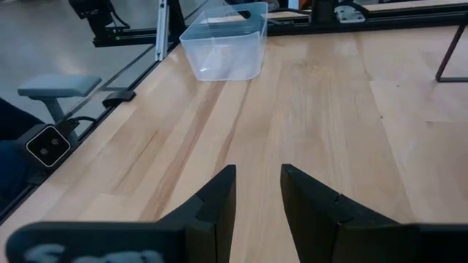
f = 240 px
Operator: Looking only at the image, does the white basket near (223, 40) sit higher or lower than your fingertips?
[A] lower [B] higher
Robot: B
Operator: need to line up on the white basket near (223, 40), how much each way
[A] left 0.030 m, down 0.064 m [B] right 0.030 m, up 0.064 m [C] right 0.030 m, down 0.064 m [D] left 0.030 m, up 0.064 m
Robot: D
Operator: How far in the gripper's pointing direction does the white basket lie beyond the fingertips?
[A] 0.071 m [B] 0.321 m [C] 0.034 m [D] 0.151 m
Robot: B
